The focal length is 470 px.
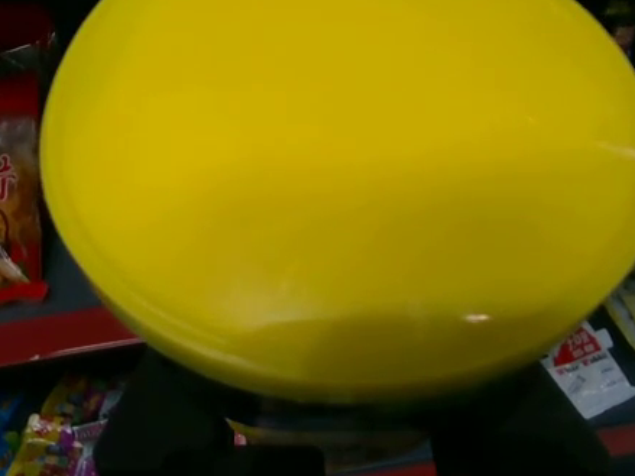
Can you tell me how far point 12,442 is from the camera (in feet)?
2.53

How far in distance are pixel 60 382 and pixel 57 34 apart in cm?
62.0

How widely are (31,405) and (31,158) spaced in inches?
21.89

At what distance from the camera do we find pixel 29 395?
831 millimetres

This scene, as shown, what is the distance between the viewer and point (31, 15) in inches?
20.95

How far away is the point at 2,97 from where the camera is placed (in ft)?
1.65

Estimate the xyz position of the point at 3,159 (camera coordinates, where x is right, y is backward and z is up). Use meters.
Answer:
(-0.329, -0.466, 0.082)

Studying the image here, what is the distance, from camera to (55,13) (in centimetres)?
54.4

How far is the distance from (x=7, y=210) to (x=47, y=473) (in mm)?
499

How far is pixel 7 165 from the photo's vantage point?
464 mm

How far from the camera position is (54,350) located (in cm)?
40.8

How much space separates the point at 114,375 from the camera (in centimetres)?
84.6

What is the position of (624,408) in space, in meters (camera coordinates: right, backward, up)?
(0.455, -0.710, -0.254)

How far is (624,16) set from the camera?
524 mm

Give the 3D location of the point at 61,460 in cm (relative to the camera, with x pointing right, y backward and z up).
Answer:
(-41.7, -72.2, -36.4)
